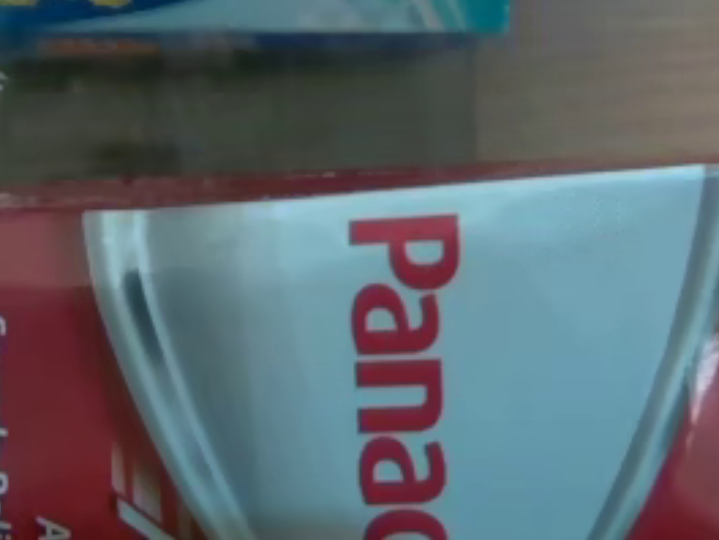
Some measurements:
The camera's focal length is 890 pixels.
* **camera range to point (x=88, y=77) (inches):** 5
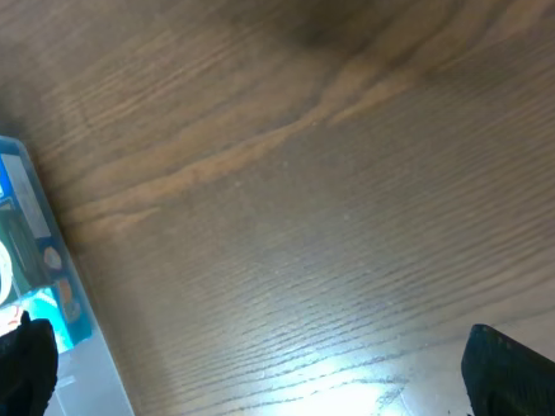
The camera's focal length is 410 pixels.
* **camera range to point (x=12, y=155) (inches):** 12
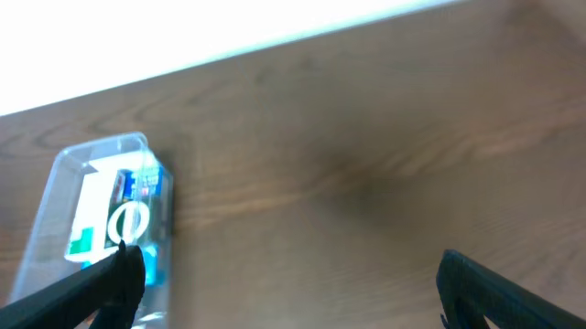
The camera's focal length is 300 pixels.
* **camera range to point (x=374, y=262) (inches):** 14
